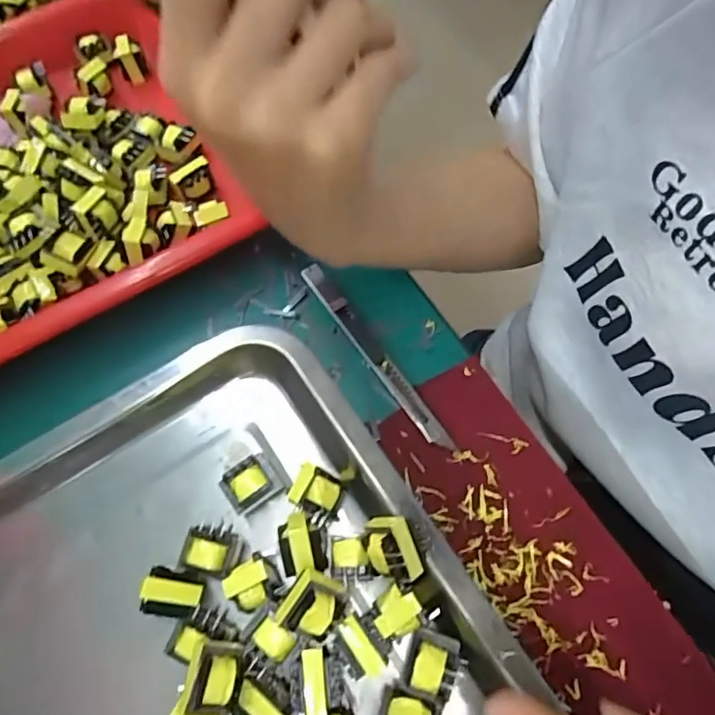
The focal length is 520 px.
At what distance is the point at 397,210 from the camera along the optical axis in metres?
0.268

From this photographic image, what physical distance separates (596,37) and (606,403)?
0.617ft

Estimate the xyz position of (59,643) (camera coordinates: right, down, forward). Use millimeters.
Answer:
(-137, 132, 239)

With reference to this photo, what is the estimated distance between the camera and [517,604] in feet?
0.759

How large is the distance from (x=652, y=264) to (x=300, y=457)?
196mm

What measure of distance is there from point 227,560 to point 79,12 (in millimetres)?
383

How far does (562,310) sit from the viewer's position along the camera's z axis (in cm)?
32.2

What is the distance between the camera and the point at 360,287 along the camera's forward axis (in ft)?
0.985

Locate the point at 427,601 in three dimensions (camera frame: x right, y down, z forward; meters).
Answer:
(0.031, 0.108, 0.231)

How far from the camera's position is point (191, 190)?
1.061 feet

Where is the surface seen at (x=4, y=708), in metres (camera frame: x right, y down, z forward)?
(-0.155, 0.155, 0.229)

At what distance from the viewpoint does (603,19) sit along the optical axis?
0.230 metres

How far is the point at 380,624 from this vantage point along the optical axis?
0.211 meters

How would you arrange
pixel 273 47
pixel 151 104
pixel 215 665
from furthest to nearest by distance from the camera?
1. pixel 151 104
2. pixel 215 665
3. pixel 273 47

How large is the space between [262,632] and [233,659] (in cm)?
1.6

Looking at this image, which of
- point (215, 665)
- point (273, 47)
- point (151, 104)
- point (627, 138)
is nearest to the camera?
point (273, 47)

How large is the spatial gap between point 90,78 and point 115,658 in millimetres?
356

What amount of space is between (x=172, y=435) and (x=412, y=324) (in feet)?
0.465

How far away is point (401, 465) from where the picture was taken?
0.855 feet

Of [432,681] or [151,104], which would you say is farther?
[151,104]

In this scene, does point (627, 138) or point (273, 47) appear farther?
point (627, 138)

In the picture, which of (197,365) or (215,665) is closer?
(215,665)

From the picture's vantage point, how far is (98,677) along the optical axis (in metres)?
0.236
